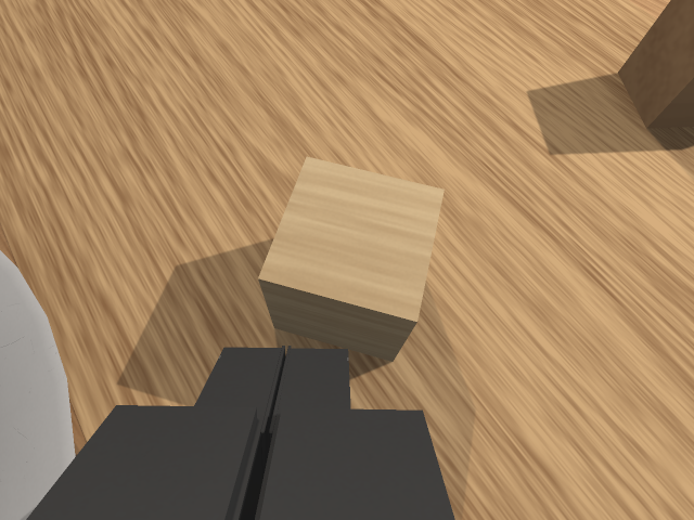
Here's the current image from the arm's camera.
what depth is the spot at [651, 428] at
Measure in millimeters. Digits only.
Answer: 124
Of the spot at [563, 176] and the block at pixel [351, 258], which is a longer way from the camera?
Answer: spot at [563, 176]
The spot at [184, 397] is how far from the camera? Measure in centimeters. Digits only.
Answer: 12.1
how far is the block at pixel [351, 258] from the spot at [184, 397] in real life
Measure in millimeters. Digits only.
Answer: 64
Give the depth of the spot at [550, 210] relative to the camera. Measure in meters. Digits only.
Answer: 0.156
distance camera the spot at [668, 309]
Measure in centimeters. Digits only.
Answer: 14.1
